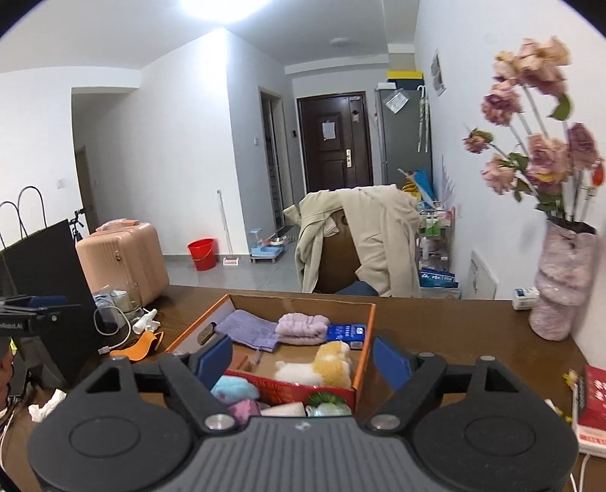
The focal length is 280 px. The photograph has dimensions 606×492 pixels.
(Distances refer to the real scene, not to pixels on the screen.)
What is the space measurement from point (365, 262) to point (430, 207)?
1.158 meters

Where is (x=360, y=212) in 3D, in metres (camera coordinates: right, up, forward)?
(0.224, 0.249, 1.128)

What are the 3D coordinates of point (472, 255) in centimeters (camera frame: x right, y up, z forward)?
(90.2, 9.7, 133.5)

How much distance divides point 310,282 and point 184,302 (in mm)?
606

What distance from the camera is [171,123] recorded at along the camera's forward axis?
2677 millimetres

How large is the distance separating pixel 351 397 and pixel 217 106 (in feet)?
9.956

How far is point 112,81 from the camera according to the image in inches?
85.48

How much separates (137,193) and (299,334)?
3710mm

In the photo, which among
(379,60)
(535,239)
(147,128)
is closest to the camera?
(535,239)

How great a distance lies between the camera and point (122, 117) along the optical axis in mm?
2793

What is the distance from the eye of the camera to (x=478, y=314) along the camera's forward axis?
553mm

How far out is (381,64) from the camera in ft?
11.368

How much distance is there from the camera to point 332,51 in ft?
10.464

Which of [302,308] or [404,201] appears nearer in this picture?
[302,308]

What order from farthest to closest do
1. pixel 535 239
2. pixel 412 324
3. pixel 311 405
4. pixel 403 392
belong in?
pixel 535 239 → pixel 412 324 → pixel 311 405 → pixel 403 392

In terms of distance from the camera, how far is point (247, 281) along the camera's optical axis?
271.2 centimetres

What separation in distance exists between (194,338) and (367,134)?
4.590 metres

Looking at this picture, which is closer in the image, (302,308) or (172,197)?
(302,308)

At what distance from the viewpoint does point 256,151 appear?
10.441ft

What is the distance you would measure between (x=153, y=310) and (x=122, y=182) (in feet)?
11.818

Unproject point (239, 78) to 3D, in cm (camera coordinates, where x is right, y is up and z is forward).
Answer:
(-74.7, 220.0, 256.8)

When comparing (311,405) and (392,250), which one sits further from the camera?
(392,250)

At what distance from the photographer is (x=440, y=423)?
52 millimetres
